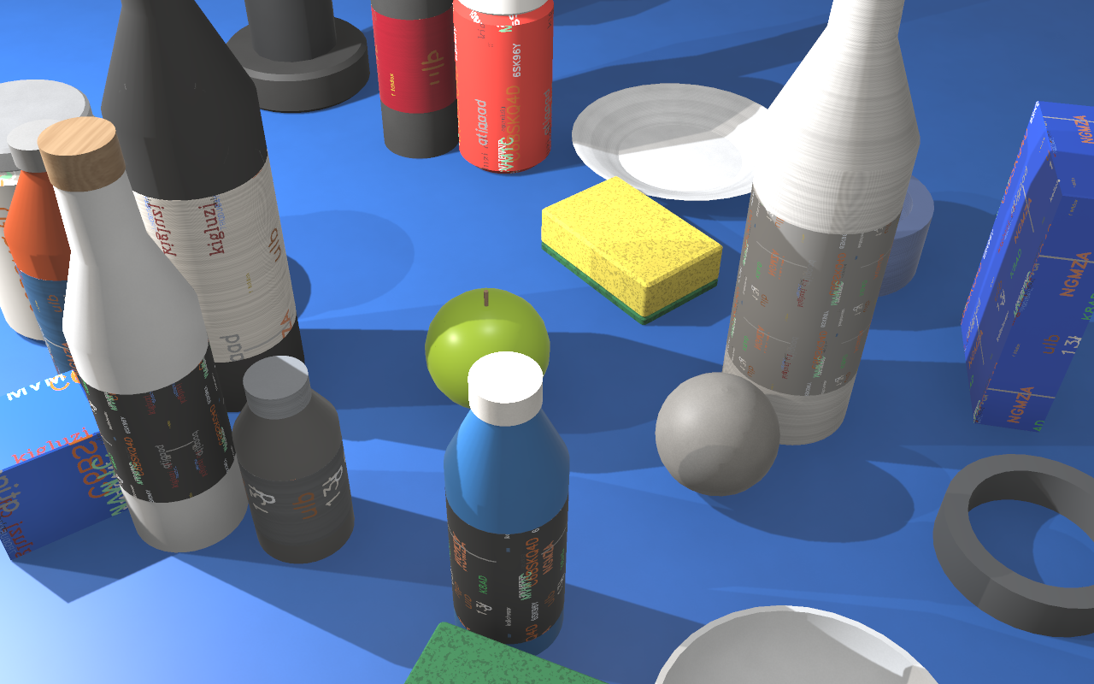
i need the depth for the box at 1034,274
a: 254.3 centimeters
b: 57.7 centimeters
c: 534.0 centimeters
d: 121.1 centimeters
b: 57.7 centimeters
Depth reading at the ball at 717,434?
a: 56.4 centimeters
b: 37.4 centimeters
a: 56.4 centimeters
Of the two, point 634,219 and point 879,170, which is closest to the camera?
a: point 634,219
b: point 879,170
b: point 879,170
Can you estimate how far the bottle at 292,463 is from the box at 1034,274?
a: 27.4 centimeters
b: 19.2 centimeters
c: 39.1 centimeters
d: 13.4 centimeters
c: 39.1 centimeters
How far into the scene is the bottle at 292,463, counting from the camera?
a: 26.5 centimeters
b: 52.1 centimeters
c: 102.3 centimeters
b: 52.1 centimeters
